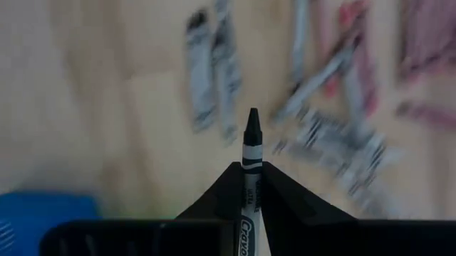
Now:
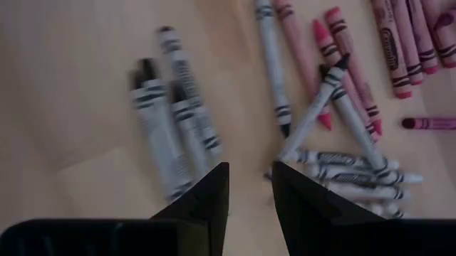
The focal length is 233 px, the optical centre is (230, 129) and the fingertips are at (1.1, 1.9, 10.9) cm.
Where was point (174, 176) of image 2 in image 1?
[203, 103]
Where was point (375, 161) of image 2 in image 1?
[361, 131]
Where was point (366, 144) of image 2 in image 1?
[357, 115]
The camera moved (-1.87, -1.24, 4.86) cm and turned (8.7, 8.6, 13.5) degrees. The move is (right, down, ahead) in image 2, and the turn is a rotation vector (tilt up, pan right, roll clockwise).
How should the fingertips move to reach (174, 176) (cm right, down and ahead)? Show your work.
Match in image 1: (203, 103)
Lens distortion: small
Corrected for the turn = (203, 103) rotated by (-8.7, -8.6, -13.5) degrees = (166, 149)
Parallax in y = 149 - 176 = -27 px
Pixels from centre = 149 - 129 = 20 px
Depth = (focal length · move down - pixels from centre · move ahead) / parallax = (233 · (-1.24) - 20 · 4.86) / (-27) = (-288.92 - 97.2) / (-27) = -386.12 / (-27) = 14.3 cm
Right of the camera = (x - centre x) · depth / focal length = (174 - 230) · 14.3 / 233 = -3.4 cm
Down from the camera = (y - centre y) · depth / focal length = (176 - 129) · 14.3 / 233 = 2.9 cm
Offset = (right, down, depth) - fingertips = (-3.4, 2.9, 14.3) - (1.1, 1.9, 10.9) = (-4.5, 1.0, 3.4) cm
If I closed now, would that point be between the fingertips? no
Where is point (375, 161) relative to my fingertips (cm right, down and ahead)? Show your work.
Match in image 1: (361, 131)
Lens distortion: small
Corrected for the turn = (361, 131) rotated by (-8.7, -8.6, -13.5) degrees = (320, 140)
Parallax in x = 320 - 375 = -55 px
Pixels from centre = 320 - 230 = 90 px
Depth = (focal length · move right - pixels from centre · move ahead) / parallax = (233 · (-1.87) - 90 · 4.86) / (-55) = (-435.71 - 437.4) / (-55) = -873.11 / (-55) = 15.9 cm
Right of the camera = (x - centre x) · depth / focal length = (375 - 230) · 15.9 / 233 = 9.9 cm
Down from the camera = (y - centre y) · depth / focal length = (161 - 129) · 15.9 / 233 = 2.2 cm
Offset = (right, down, depth) - fingertips = (9.9, 2.2, 15.9) - (1.1, 1.9, 10.9) = (8.8, 0.3, 5.0) cm
If I closed now, would that point be between the fingertips? no
